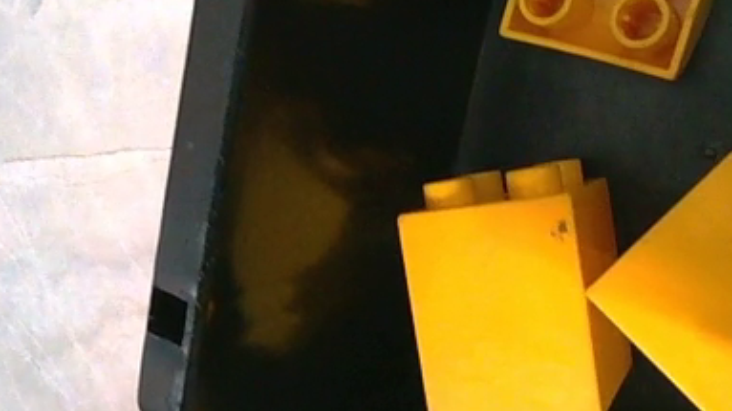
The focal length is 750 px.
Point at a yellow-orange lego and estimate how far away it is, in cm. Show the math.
Pixel: (503, 257)
Opposite edges: (413, 315), (583, 290)
Apparent span = √((583 − 413)² + (315 − 290)²) = 172 px
Actual span ≈ 3.1 cm
Depth = focal length × actual span ÷ apparent span = 750 × 3.1 ÷ 172 = 13.5 cm
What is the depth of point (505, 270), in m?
0.13
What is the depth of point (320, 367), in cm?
13.6
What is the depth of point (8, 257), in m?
0.24
